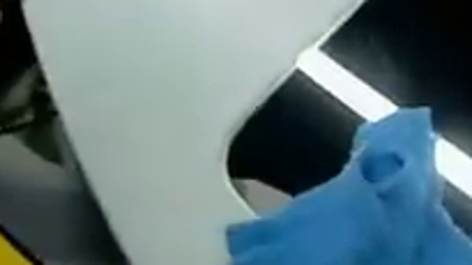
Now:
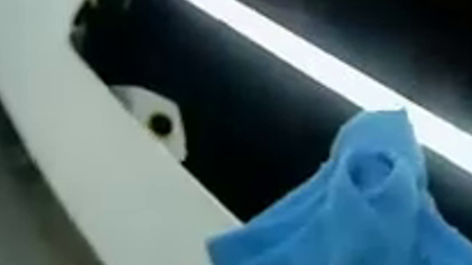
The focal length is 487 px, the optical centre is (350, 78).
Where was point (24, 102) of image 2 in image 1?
[146, 239]
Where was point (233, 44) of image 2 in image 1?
out of view
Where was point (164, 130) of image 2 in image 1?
out of view
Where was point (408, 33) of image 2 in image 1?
out of view
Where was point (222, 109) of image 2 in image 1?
out of view
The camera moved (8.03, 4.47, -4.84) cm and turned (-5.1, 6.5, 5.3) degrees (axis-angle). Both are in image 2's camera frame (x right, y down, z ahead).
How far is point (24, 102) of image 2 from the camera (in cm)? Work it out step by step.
In image 1: (146, 239)
Lens distortion: too large to triangulate
Depth: about 22.0 cm
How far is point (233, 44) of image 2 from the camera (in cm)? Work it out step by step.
In image 1: out of view, so can't triangulate
Depth: about 18.5 cm
